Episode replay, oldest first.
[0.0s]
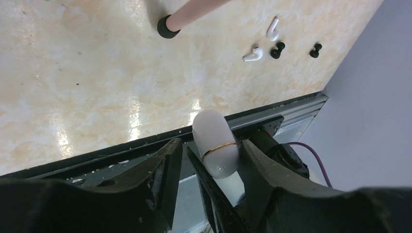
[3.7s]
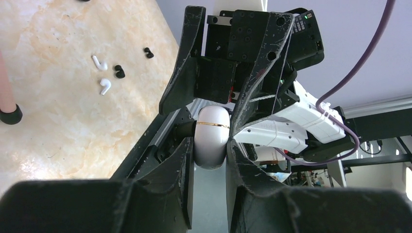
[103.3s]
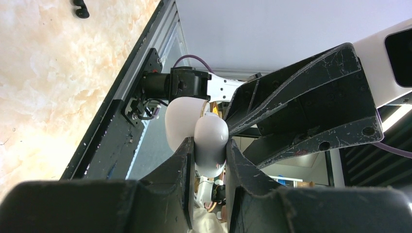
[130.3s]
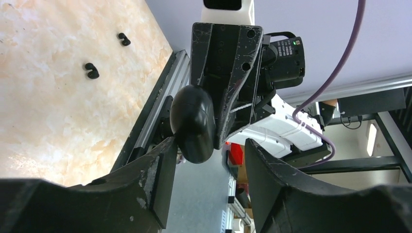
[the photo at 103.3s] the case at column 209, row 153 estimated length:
4 centimetres
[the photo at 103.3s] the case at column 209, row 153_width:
2 centimetres
